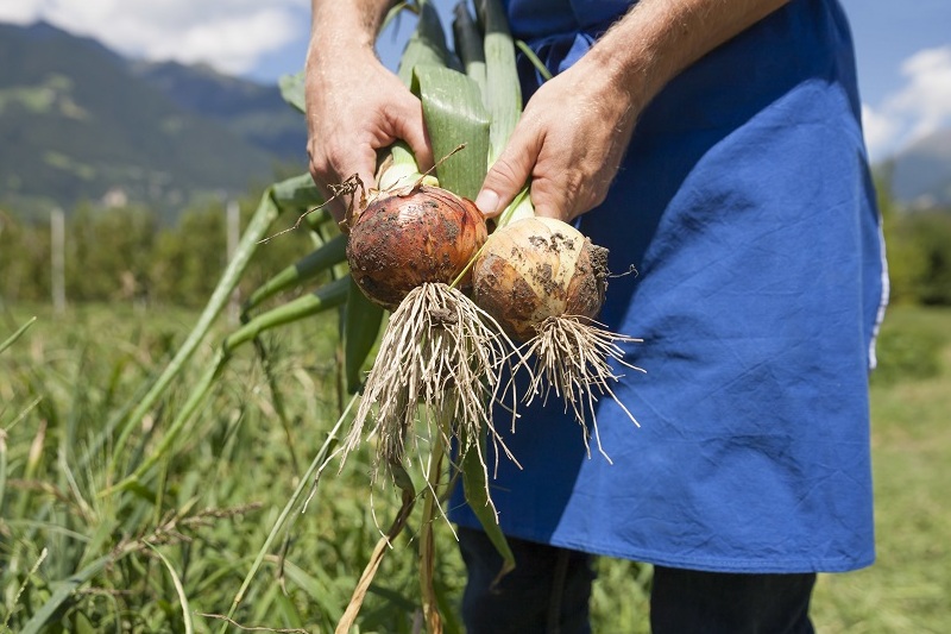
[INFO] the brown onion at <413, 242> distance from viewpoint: 86.9 centimeters
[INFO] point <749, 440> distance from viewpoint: 102.9 centimeters
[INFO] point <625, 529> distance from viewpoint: 106.1 centimeters
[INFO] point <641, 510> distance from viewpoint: 105.8 centimeters
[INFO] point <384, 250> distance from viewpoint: 87.5 centimeters
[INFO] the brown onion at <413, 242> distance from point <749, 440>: 33.9 centimeters
